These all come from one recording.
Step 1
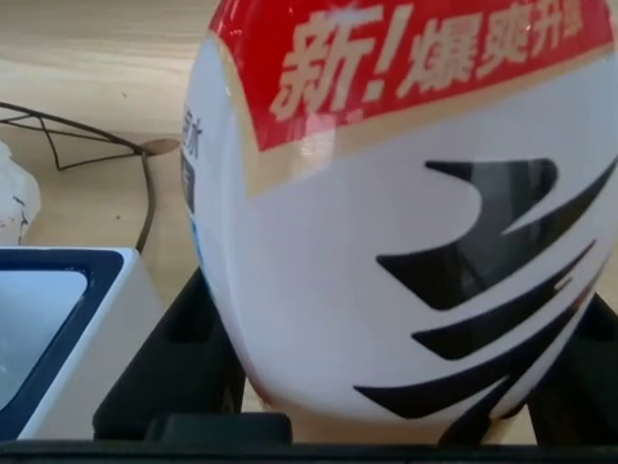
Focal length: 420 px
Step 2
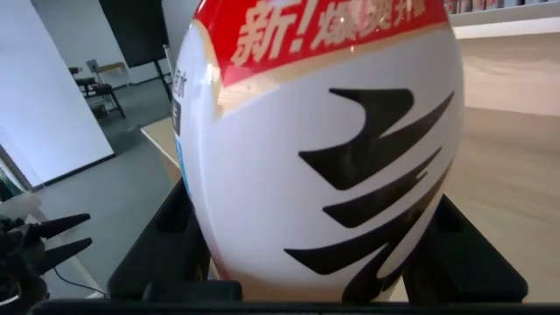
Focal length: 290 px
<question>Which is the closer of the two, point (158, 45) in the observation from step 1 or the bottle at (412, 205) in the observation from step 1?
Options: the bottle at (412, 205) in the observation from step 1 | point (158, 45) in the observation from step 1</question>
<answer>the bottle at (412, 205) in the observation from step 1</answer>
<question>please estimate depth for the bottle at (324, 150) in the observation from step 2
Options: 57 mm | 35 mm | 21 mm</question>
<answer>57 mm</answer>
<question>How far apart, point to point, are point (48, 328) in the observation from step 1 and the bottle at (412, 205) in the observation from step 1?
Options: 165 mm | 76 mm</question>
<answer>165 mm</answer>
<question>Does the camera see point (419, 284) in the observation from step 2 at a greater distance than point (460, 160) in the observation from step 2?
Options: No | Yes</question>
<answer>No</answer>
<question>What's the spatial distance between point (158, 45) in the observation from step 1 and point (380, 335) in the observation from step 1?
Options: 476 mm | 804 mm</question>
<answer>476 mm</answer>
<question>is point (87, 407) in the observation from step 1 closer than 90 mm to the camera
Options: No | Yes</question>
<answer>No</answer>
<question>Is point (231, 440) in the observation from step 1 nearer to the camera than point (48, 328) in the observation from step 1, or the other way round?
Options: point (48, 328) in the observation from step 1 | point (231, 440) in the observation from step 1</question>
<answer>point (231, 440) in the observation from step 1</answer>
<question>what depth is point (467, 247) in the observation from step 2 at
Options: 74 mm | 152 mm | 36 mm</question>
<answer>74 mm</answer>
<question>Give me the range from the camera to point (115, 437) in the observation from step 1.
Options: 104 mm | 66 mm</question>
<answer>66 mm</answer>
